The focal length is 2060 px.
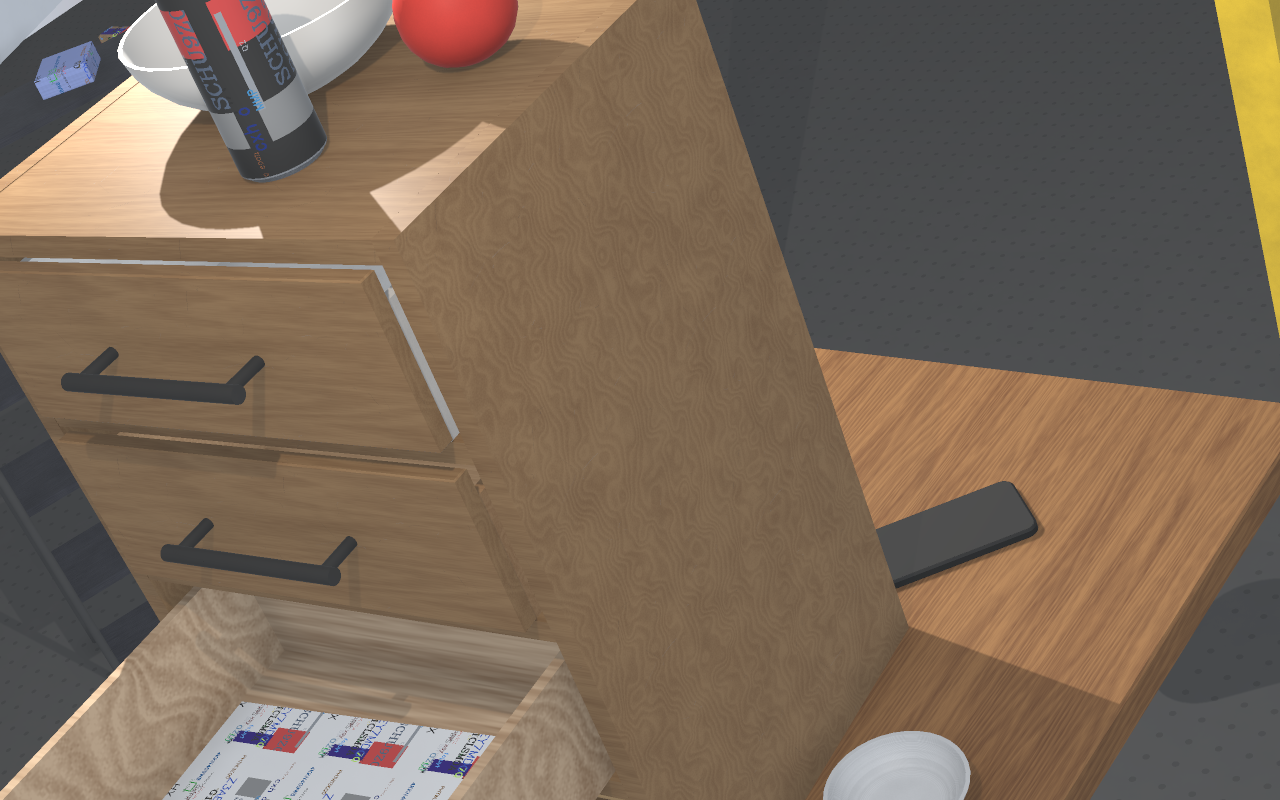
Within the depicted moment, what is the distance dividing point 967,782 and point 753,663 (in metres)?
0.157

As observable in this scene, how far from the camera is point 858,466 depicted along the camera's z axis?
1.685 metres

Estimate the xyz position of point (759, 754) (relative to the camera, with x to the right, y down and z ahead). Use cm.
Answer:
(7.8, 23.1, 134.4)

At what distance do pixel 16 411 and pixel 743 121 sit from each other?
5.119 ft

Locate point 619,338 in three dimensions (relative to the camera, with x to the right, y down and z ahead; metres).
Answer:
(-0.012, -0.036, 1.194)

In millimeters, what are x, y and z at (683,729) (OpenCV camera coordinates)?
(27, 203, 1270)

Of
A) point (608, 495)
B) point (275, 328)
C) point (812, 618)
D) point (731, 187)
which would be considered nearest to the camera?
point (275, 328)

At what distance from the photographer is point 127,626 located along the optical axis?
3.307 m

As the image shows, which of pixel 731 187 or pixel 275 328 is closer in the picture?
pixel 275 328

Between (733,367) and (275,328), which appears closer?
(275,328)

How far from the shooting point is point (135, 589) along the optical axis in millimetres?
3415

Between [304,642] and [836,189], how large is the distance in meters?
2.441

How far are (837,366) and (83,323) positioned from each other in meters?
0.789

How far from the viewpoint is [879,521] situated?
1617 millimetres

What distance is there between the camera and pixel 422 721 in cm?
135.3

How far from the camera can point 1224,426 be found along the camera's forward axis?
157.4cm

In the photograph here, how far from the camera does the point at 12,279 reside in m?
1.216

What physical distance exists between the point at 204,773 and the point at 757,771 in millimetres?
371

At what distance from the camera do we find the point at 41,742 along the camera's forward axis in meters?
3.143

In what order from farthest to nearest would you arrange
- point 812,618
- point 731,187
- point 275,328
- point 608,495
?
1. point 812,618
2. point 731,187
3. point 608,495
4. point 275,328

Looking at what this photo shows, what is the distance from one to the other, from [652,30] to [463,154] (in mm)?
174

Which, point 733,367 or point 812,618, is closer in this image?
point 733,367

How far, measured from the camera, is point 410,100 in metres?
1.178
